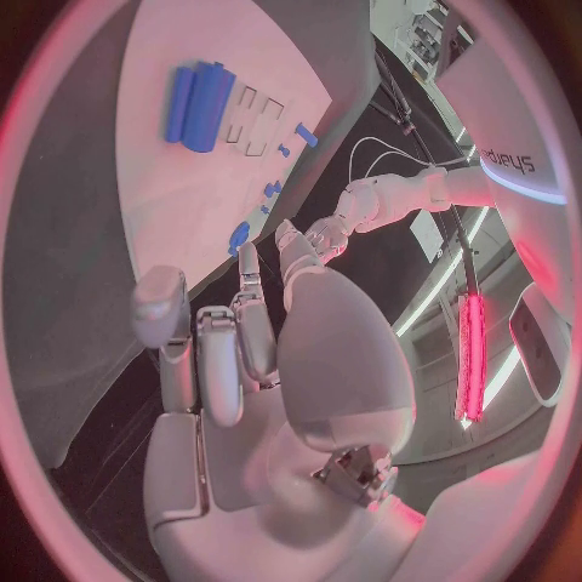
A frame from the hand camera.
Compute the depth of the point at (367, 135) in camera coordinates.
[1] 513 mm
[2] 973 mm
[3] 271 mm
1
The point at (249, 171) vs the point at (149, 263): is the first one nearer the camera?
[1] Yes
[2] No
2
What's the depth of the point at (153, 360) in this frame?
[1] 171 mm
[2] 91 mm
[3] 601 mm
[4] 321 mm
3
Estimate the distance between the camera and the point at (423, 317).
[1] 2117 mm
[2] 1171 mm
1
